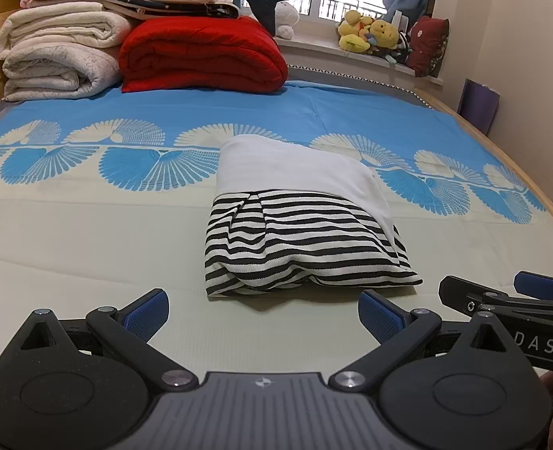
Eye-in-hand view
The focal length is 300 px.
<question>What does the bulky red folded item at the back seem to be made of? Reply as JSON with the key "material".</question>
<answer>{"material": "fabric"}</answer>
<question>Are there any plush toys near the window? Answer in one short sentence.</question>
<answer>Yes, there are plush toys on the ledge by the window.</answer>
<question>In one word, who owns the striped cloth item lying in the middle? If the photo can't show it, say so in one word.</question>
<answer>Unknown</answer>
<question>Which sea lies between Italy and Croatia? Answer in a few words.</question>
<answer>The Adriatic Sea</answer>
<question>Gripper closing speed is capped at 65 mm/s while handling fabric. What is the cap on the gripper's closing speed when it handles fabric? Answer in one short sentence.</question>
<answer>The gripper's closing speed is capped at 65 mm/s.</answer>
<question>In this image, is the small garment at (298, 231) over 0.1 metres away from the camera? True or false?</question>
<answer>True.</answer>
